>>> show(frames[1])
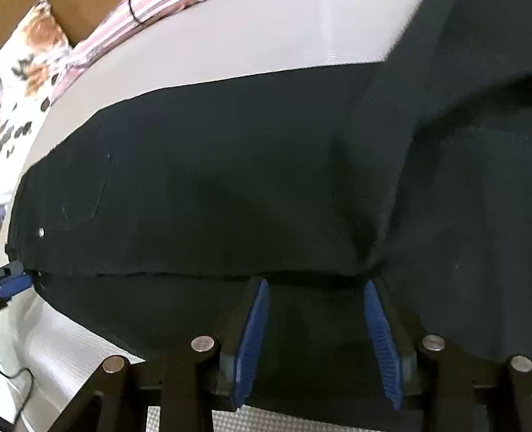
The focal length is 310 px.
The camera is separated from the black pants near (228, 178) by 20 centimeters.
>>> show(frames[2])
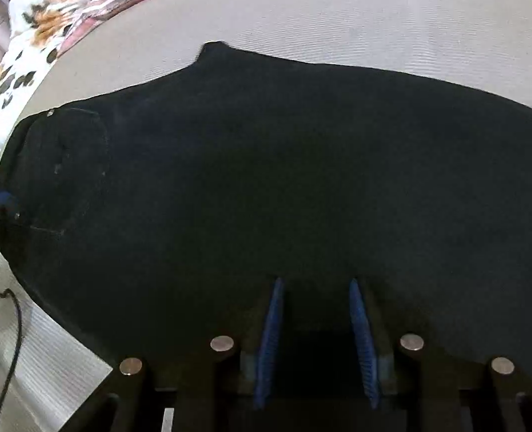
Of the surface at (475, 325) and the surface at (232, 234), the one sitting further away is the surface at (232, 234).
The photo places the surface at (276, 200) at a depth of 16 centimeters.
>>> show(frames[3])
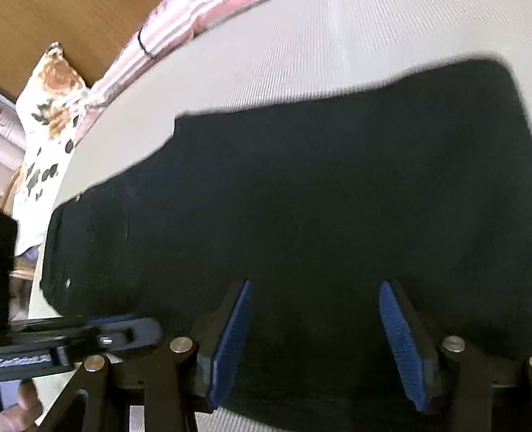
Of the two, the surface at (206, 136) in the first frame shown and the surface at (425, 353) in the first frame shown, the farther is the surface at (206, 136) in the first frame shown.
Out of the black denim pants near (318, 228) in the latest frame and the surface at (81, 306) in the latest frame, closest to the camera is the black denim pants near (318, 228) in the latest frame.
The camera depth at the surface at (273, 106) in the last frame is 23 centimeters.
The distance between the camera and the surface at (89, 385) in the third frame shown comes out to 6 centimeters.
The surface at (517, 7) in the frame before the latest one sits 16 centimeters from the camera.
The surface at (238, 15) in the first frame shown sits 33 centimeters from the camera.
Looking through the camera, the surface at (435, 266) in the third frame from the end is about 13 centimeters away.
